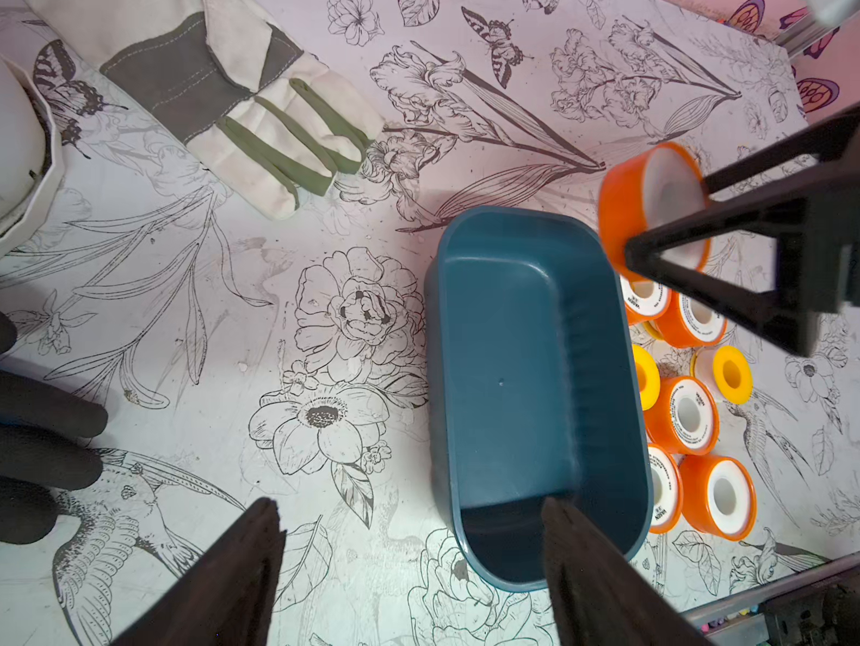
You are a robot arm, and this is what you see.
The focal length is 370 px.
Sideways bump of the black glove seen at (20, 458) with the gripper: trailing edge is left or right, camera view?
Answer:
right
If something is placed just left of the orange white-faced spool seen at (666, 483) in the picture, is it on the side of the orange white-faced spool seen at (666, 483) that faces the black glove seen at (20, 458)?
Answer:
yes
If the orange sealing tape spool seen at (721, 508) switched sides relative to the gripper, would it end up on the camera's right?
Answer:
no
